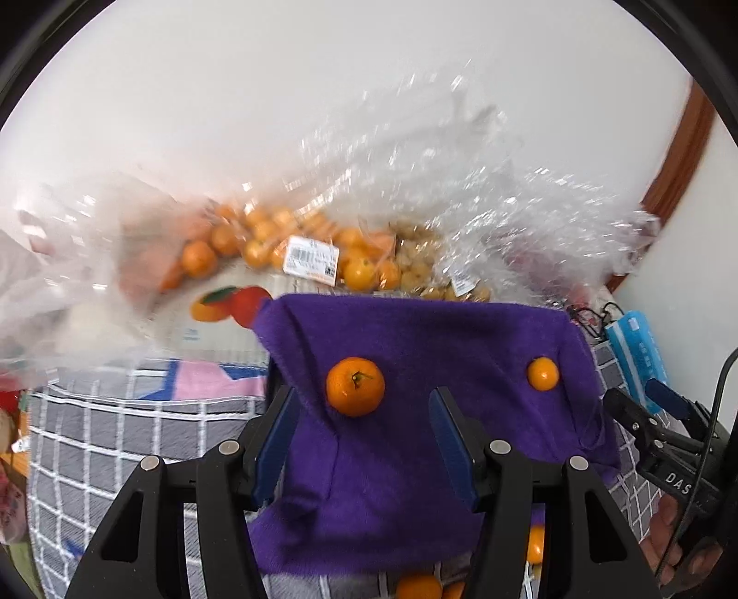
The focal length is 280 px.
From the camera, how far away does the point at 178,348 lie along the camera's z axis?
213 millimetres

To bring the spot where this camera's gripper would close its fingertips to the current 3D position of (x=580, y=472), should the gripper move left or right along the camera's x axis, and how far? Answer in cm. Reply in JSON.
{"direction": "right", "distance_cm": 6.2}

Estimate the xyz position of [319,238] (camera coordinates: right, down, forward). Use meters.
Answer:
(-0.043, -0.078, 0.263)

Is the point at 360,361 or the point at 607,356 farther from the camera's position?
the point at 607,356

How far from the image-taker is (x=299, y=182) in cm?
23.1

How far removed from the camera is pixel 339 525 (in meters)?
0.159

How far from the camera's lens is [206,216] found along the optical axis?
0.858 feet

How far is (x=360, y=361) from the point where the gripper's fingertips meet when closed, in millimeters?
69

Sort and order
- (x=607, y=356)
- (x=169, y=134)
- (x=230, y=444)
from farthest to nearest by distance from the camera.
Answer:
1. (x=607, y=356)
2. (x=169, y=134)
3. (x=230, y=444)

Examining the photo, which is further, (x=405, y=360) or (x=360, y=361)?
(x=405, y=360)

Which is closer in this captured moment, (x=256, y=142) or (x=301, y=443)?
(x=301, y=443)

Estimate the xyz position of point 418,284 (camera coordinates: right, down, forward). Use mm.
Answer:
(54, -35, 280)

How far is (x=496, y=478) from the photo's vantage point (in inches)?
2.59

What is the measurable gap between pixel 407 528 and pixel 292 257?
0.256 meters

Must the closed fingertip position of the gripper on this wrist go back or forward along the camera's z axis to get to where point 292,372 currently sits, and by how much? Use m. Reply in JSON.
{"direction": "forward", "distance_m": 0.065}

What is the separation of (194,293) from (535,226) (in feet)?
1.138

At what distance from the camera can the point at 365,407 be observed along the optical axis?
7.54 inches

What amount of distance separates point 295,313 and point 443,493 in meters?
0.186

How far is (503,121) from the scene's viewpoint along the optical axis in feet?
0.818

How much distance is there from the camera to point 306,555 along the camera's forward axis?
0.125 meters

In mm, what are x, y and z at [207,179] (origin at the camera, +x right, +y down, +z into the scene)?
(-186, -168, 270)

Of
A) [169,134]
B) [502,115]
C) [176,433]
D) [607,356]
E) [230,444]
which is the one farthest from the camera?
[607,356]

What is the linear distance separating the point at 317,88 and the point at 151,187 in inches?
7.27

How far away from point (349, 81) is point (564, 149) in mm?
307

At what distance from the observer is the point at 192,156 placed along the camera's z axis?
0.242 metres

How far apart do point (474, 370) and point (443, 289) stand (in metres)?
0.088

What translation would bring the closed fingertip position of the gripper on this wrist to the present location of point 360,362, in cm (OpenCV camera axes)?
(-0.2, -0.5, 6.8)
